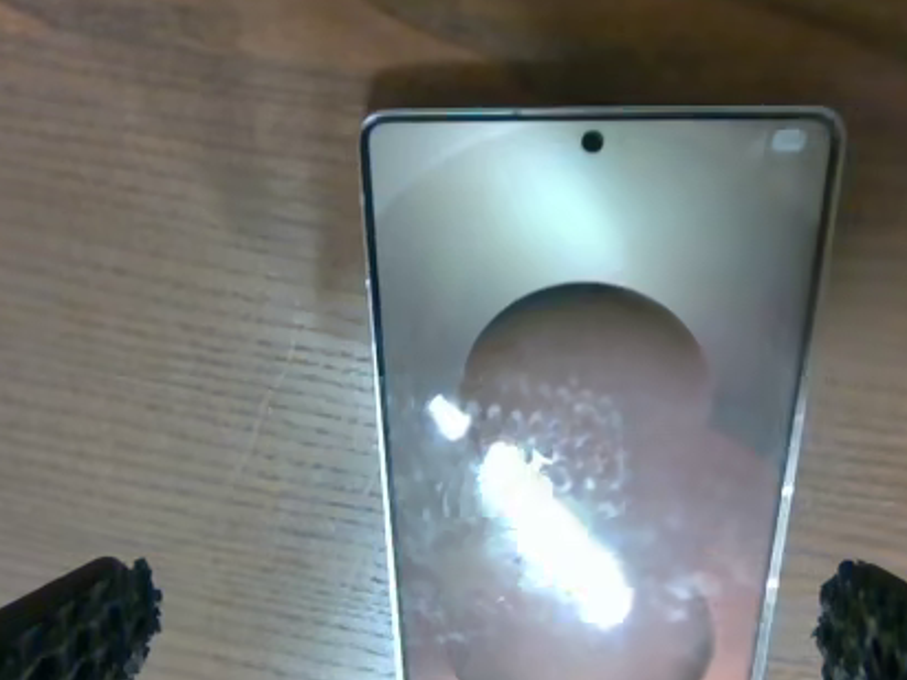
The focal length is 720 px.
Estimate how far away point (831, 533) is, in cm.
14.6
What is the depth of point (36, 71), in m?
0.124
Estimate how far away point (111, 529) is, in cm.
16.0
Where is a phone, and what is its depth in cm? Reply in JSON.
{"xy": [597, 238], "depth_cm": 12.0}
